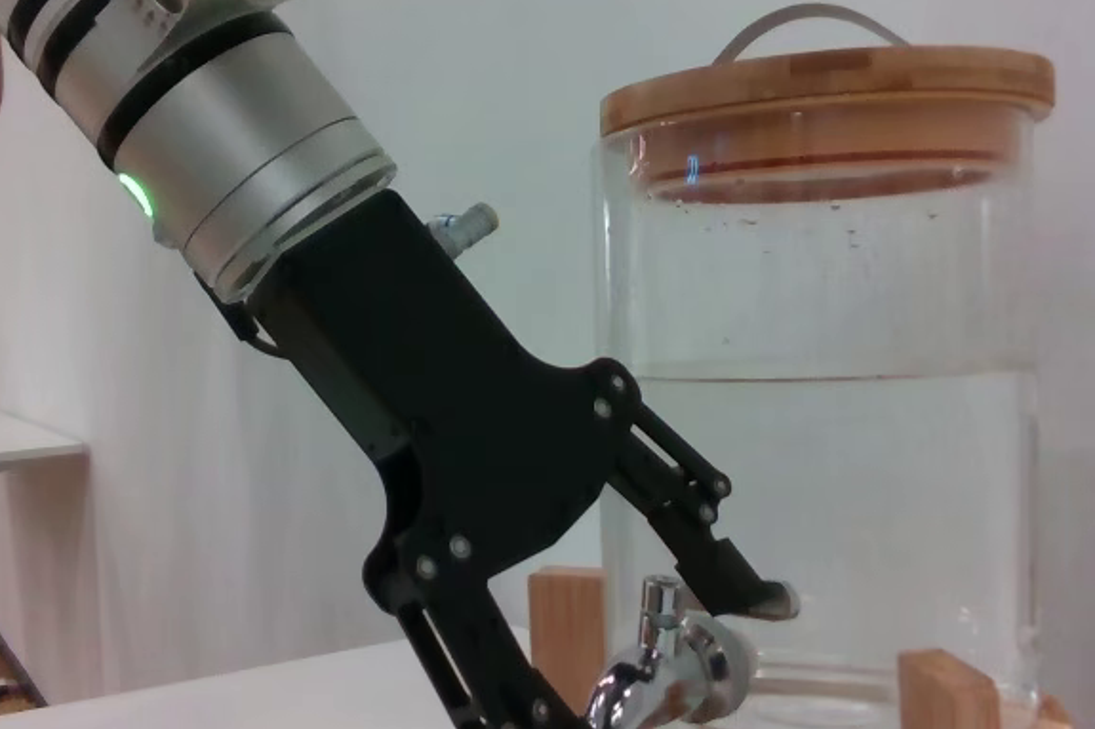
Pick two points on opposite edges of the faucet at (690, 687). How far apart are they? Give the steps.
Real span ≈ 3.9 cm
Edges: (620, 654), (735, 709)
Span in pixels = √((735 − 620)² + (709 − 654)²) = 127 px
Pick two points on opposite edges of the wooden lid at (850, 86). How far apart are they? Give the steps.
Real span ≈ 13.3 cm
Edges: (609, 95), (1054, 79)
Span in pixels = √((1054 − 609)² + (95 − 79)²) = 445 px
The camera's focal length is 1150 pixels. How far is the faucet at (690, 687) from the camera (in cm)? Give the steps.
Distance = focal length × real span / span in pixels = 1150 × 3.9 / 127 = 35.3 cm
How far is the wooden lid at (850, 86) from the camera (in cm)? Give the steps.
Distance = focal length × real span / span in pixels = 1150 × 13.3 / 445 = 34.4 cm
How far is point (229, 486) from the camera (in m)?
1.251
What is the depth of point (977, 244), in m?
0.347
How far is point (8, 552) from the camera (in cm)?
220.1
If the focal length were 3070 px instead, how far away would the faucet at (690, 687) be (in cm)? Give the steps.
Distance = focal length × real span / span in pixels = 3070 × 3.9 / 127 = 94.3 cm
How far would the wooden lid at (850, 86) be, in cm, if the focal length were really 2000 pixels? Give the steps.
Distance = focal length × real span / span in pixels = 2000 × 13.3 / 445 = 59.8 cm
